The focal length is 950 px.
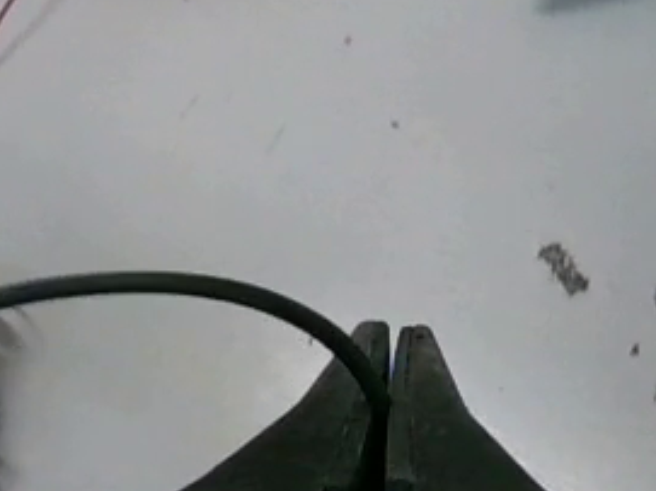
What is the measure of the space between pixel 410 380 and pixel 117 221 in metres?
0.428

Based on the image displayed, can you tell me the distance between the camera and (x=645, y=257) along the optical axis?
1.308ft

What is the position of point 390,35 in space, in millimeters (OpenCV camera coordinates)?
(35, -113, 509)

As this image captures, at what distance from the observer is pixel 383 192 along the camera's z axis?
0.466m

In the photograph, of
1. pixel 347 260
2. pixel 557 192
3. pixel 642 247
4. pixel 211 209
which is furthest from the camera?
pixel 211 209

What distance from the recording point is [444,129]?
1.538ft

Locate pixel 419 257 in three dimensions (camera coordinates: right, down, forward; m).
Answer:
(0.044, 0.006, 0.442)

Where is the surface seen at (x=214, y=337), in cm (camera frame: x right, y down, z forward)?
(-5.3, 4.4, 46.7)

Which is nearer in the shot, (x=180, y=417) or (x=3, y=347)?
(x=180, y=417)

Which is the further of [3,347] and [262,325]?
[3,347]

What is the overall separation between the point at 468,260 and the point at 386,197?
2.25 inches

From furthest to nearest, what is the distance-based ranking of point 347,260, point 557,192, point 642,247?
point 347,260 > point 557,192 > point 642,247

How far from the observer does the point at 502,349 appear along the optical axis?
0.406 metres

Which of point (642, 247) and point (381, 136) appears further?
point (381, 136)

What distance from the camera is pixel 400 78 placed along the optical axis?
49.3 centimetres

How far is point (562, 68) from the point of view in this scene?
457 mm

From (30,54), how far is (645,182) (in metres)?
0.394

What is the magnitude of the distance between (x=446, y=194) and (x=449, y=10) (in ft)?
0.369

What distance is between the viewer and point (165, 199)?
517 mm

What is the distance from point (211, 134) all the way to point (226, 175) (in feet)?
0.099

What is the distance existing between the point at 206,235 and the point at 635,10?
24.4cm

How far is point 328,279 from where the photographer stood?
1.499 ft

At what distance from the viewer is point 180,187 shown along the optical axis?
20.39 inches
